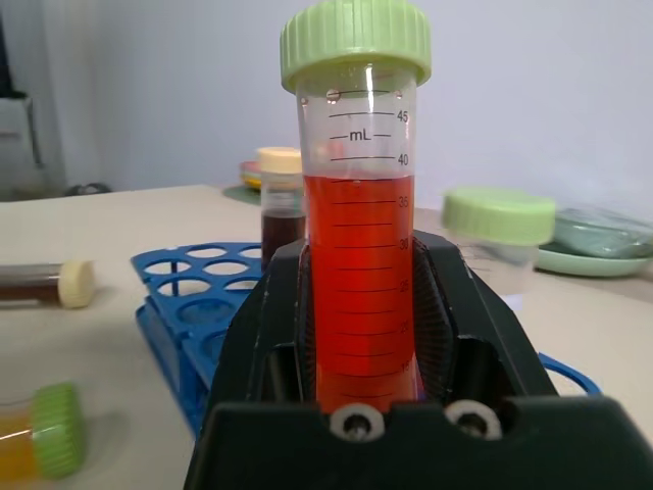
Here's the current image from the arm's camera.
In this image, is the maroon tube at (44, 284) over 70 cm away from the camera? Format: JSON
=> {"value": false}
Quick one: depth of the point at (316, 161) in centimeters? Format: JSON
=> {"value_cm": 8.5}
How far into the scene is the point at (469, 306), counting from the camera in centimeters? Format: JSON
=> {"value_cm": 7.0}
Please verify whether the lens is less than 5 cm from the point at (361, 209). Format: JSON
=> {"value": false}
